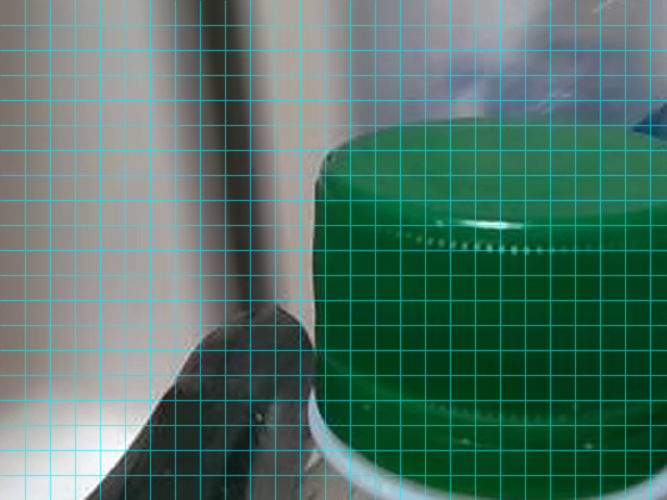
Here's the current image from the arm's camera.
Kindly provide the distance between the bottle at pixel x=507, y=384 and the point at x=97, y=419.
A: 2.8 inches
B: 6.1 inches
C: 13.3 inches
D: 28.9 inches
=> C: 13.3 inches
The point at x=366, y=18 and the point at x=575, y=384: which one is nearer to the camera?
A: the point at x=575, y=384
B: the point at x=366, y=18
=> A: the point at x=575, y=384
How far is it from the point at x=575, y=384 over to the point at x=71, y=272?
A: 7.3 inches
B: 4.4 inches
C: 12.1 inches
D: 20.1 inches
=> C: 12.1 inches
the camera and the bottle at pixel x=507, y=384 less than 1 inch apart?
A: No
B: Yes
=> A: No
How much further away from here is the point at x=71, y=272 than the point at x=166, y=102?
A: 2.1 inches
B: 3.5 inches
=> A: 2.1 inches
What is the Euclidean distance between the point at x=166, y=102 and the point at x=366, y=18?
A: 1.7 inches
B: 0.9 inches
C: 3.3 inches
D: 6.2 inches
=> C: 3.3 inches
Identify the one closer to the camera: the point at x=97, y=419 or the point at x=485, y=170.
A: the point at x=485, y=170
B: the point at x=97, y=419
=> A: the point at x=485, y=170
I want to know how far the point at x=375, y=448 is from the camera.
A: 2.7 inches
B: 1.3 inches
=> A: 2.7 inches
